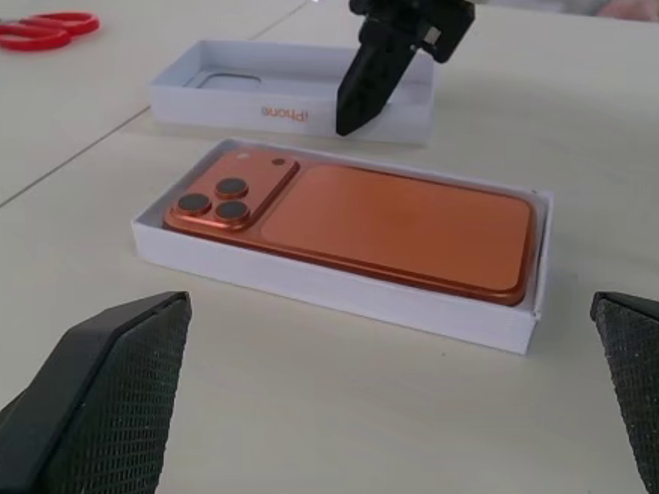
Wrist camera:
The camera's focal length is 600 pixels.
Operator: how about the shallow white cardboard box seen at (308, 284), is it farther than 32 centimeters from the camera
1: No 2: Yes
Robot: 1
Operator: farther from camera: point (3, 45) or the upturned white cardboard lid seen at (218, 101)?
1: the upturned white cardboard lid seen at (218, 101) 2: point (3, 45)
Robot: 2
Operator: Give me the depth of point (658, 409).
1: 12 centimeters 2: 8 centimeters 3: 25 centimeters 4: 17 centimeters
Robot: 2
Operator: Camera distance of point (92, 260)?
1: 27 centimeters 2: 109 centimeters 3: 54 centimeters
Robot: 1
